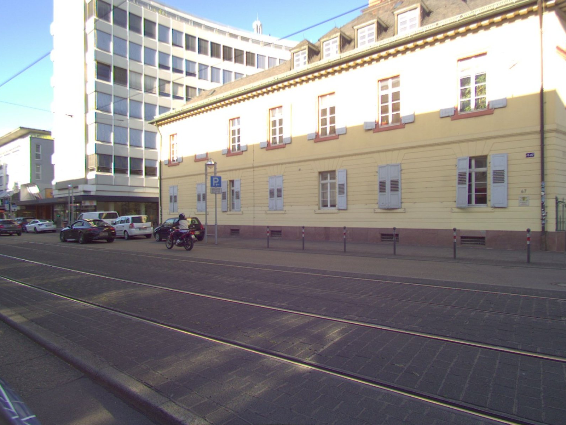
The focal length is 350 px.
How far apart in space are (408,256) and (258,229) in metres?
11.0

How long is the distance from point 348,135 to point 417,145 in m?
3.56

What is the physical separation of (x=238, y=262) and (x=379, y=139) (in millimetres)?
9457

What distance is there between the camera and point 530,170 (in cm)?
1321

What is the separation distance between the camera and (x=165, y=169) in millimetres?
28333

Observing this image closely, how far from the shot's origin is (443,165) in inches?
596

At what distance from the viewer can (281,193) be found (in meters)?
20.7

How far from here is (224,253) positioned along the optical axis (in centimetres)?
1493

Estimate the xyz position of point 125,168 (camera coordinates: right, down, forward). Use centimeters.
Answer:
(-1961, -529, 4368)

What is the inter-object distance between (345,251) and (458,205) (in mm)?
5132

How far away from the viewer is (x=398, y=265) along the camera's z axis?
408 inches

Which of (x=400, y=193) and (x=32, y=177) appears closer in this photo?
(x=400, y=193)

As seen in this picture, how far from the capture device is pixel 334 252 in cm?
1429

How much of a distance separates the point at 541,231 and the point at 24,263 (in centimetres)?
1789

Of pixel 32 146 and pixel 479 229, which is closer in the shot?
pixel 479 229

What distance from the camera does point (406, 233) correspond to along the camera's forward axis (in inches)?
633

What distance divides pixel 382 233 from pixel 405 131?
4644 mm

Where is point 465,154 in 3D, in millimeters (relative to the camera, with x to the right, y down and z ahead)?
(7480, -2318, 14585)

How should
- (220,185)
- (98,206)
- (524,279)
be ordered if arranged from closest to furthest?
(524,279)
(220,185)
(98,206)

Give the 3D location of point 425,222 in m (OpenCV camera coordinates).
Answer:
(6.27, 0.45, 15.57)

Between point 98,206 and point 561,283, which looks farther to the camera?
point 98,206

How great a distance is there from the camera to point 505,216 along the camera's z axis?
1373 centimetres

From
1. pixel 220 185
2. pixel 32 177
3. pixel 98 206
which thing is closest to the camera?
pixel 220 185
